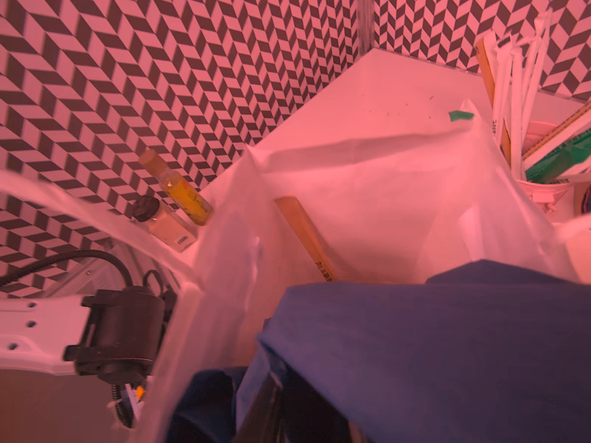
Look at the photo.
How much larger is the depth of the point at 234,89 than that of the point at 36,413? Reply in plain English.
Just about 22.2 cm.

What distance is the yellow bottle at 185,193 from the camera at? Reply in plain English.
That's 42.2 cm.

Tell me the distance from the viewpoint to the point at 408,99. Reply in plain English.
Estimated at 53.7 cm.

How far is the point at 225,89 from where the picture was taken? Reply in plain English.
Depth: 55.8 cm.

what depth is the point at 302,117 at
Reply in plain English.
Close to 59.2 cm.

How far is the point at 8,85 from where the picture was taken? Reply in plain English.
35.1 cm.

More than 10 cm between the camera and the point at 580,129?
Yes

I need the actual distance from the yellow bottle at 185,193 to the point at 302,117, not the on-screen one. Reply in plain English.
That's roughly 32.1 cm.

